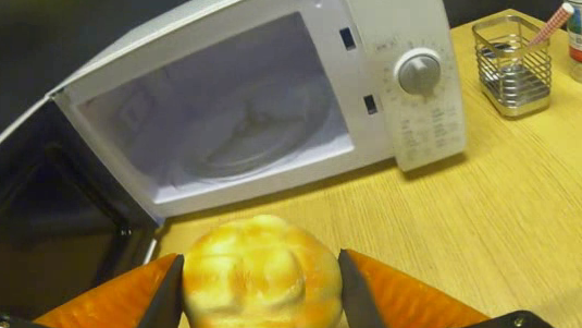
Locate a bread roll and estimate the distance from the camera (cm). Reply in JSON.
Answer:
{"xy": [260, 290], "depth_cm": 11.9}

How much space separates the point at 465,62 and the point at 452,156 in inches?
8.58

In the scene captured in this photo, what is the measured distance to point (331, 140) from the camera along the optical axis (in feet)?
1.224

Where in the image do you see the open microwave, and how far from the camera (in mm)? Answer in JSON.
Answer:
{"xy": [254, 79], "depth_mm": 532}

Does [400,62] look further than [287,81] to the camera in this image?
No

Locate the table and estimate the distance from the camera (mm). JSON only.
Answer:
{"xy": [536, 223], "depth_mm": 253}

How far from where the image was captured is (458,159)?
0.347m

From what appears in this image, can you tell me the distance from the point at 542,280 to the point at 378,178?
210 millimetres

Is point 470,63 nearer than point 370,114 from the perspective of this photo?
No

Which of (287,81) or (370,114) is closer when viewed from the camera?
(370,114)

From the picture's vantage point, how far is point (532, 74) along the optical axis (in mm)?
326

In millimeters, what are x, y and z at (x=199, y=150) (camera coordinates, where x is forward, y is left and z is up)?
(459, 120, 18)

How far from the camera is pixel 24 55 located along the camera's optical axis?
0.606 metres

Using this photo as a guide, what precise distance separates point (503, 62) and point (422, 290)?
0.330 m

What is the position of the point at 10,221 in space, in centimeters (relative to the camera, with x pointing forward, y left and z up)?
(21.8, 22.1, -6.3)

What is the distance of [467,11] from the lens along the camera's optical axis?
549mm

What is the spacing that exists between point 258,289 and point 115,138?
0.308 m

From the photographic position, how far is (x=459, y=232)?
28.6 cm

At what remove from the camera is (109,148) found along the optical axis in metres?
0.341

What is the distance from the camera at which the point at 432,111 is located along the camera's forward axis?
297 millimetres
